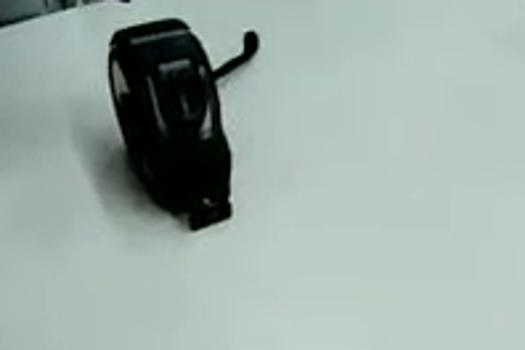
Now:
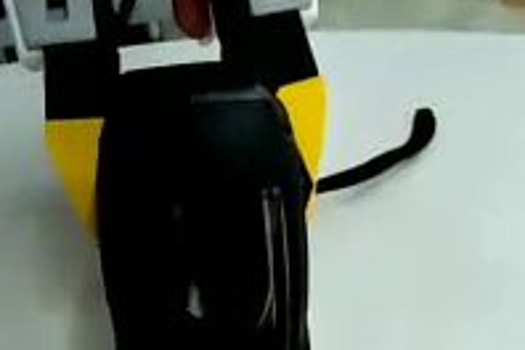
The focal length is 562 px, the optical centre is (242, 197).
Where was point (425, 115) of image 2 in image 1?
[251, 35]
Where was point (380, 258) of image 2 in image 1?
[243, 116]
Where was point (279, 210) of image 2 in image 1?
[205, 80]
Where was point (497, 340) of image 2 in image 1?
[316, 142]
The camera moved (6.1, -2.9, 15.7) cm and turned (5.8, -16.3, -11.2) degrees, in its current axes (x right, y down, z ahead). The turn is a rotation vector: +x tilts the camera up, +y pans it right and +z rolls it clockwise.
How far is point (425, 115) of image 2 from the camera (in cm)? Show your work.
Same point in image 1: (251, 35)
Lens distortion: too large to triangulate
Depth ≈ 29.4 cm
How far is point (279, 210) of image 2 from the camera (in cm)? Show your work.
Same point in image 1: (205, 80)
Lens distortion: small
Corrected for the turn = (205, 80) rotated by (-5.8, 16.3, 11.2) degrees = (384, 147)
Parallax in x = 384 − 279 = 105 px
Pixels from centre = 384 − 242 = 142 px
Depth = (focal length × move right − pixels from centre × move ahead) / parallax = (562 × 6.1 − 142 × 15.7) / 105 = (3428.2 − 2229.4) / 105 = 1198.8 / 105 = 11.4 cm
